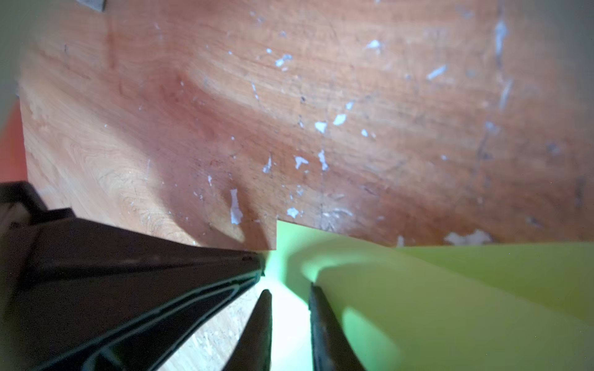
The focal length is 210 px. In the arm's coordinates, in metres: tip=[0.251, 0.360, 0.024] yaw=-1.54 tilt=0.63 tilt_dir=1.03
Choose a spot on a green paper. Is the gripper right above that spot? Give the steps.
Green paper: at (493, 307)
Where the gripper would land: (301, 288)
Error right in the picture ≈ 0.069 m
Error up in the picture ≈ 0.017 m (measured in the arm's xy plane; from this camera angle, the point appears below the landing spot)
Picture right, in the arm's axes = (cos(yaw), sin(yaw)) = (cos(-1.54), sin(-1.54)) = (0.031, -1.000)
Picture up, in the arm's axes = (-sin(yaw), cos(yaw)) = (1.000, 0.031)
Move = error right · picture right + error up · picture up = 0.069 · (0.031, -1.000) + 0.017 · (1.000, 0.031) = (0.019, -0.068) m
New position = tip + move = (0.251, 0.360) + (0.019, -0.068) = (0.270, 0.292) m
Length of the move = √(0.019² + (-0.068)²) = 0.071 m
Lined up (within 0.02 m)? 0.071 ≥ 0.02, so no
